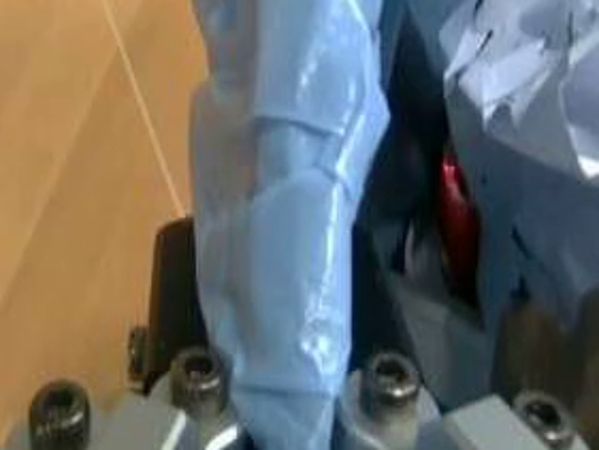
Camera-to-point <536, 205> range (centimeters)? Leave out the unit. 16.4
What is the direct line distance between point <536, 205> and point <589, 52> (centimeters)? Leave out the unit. 2.9
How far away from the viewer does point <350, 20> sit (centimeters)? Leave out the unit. 9.9
